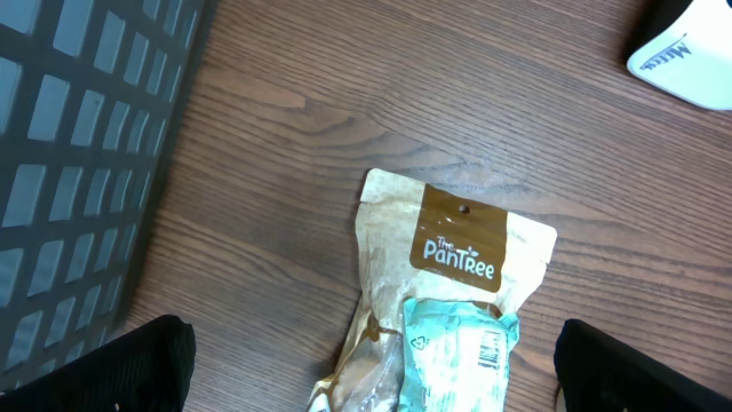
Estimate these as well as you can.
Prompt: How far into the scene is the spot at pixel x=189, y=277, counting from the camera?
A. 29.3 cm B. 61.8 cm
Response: A

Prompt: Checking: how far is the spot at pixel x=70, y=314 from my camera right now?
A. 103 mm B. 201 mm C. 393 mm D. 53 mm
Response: B

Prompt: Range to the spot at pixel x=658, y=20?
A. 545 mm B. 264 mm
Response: B

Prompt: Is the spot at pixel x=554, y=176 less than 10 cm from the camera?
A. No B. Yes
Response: A

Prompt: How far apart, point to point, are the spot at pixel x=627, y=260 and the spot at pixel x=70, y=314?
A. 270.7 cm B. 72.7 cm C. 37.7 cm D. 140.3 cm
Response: C

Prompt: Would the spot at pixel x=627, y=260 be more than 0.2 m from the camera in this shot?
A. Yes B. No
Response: A

